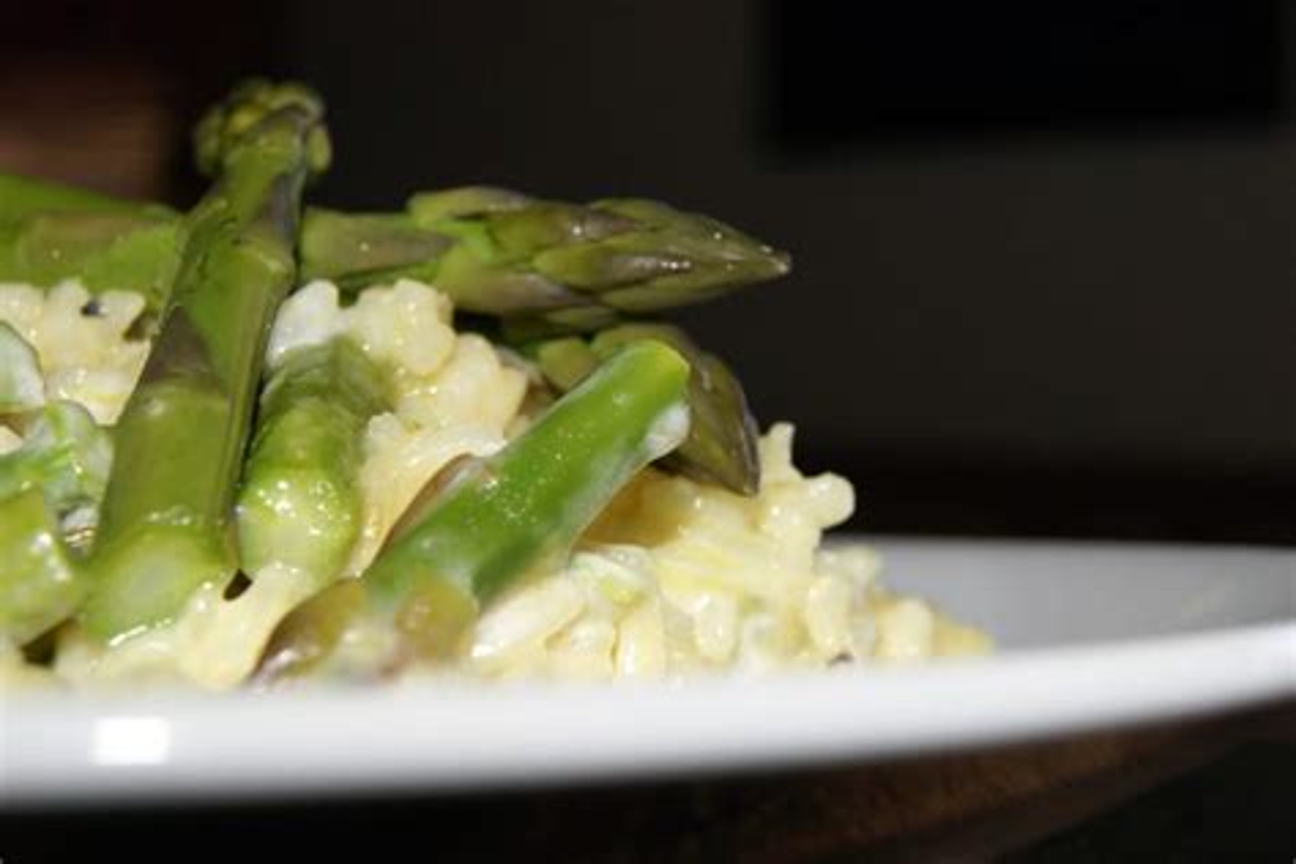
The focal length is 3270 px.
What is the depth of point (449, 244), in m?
0.364
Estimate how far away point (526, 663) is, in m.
0.292
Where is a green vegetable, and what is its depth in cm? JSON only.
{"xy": [203, 362], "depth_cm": 31.7}
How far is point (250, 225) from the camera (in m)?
0.344
